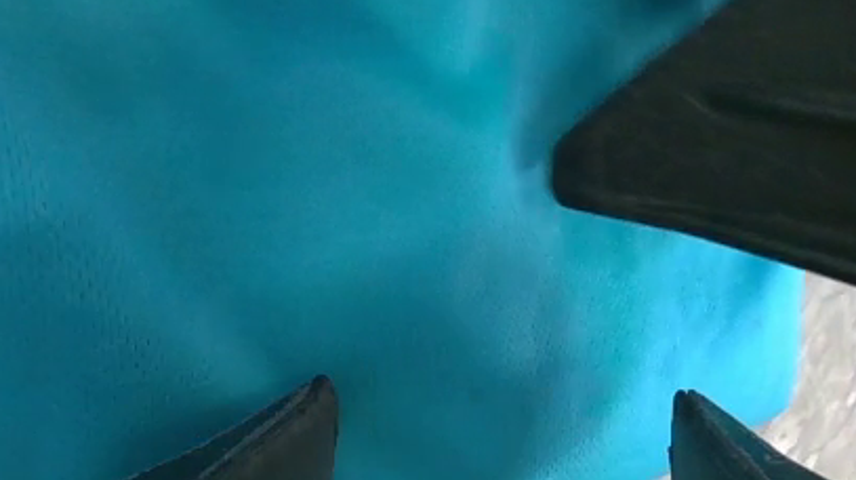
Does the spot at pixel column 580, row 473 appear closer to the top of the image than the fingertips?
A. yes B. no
B. no
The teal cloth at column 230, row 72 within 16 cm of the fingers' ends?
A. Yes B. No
A. Yes
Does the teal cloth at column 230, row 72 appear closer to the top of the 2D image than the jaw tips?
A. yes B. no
A. yes
